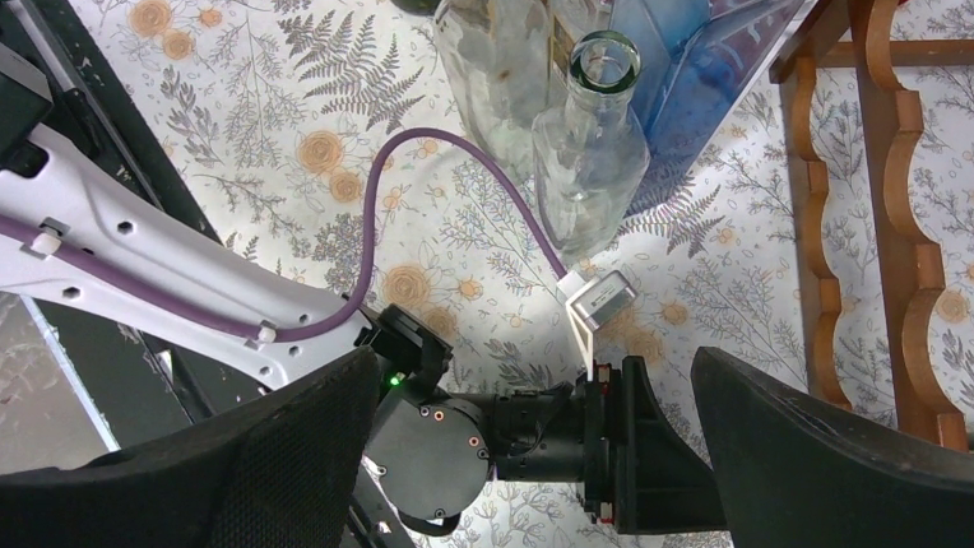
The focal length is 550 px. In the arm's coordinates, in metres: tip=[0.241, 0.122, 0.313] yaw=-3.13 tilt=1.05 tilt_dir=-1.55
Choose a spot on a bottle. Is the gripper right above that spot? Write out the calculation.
Bottle: at (589, 137)
Going straight down, the gripper lands at: (544, 378)
Gap right in the image ≈ 0.022 m
Gap up in the image ≈ 0.105 m
Image right, in the arm's axes = (cos(yaw), sin(yaw)) = (cos(-3.13), sin(-3.13)) = (-1.000, -0.012)
Image up, in the arm's axes = (-sin(yaw), cos(yaw)) = (0.012, -1.000)
Move = gap right * image right + gap up * image up = 0.022 * (-1.000, -0.012) + 0.105 * (0.012, -1.000) = (-0.021, -0.105) m
Target = tip + move = (0.241, 0.122) + (-0.021, -0.105) = (0.220, 0.017) m
Length of the move = sqrt((-0.021)^2 + (-0.105)^2) = 0.107 m
Lined up (within 0.02 m)? 0.107 >= 0.02, so no
